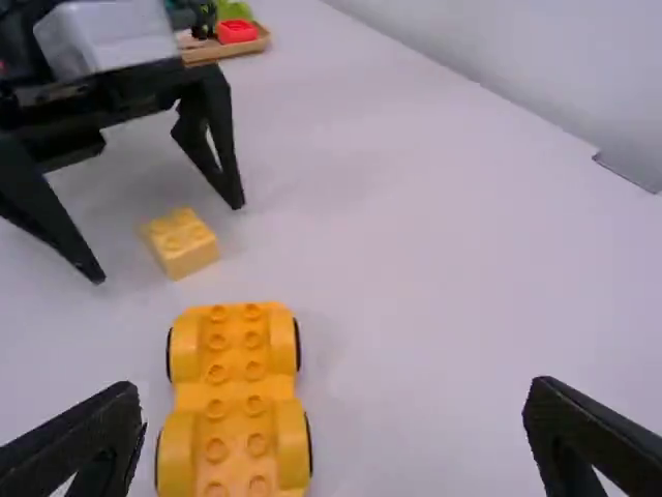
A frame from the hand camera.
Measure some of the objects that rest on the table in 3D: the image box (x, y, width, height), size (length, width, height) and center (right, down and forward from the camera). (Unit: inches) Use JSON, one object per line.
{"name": "yellow toy block", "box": [141, 208, 78, 72], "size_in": [1.4, 1.3, 0.8], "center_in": [-3.6, 0.0, 9.6]}

